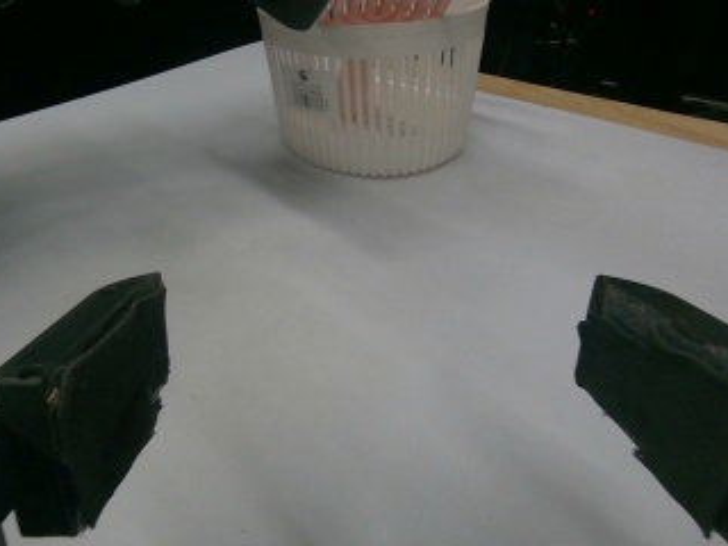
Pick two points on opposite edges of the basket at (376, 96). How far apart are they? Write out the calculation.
Actual span ≈ 13.6 cm
Edge pixels: (274, 88), (474, 88)
Apparent span = 474 - 274 = 200 px
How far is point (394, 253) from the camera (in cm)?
27.8
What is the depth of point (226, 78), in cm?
54.7
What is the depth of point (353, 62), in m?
0.292
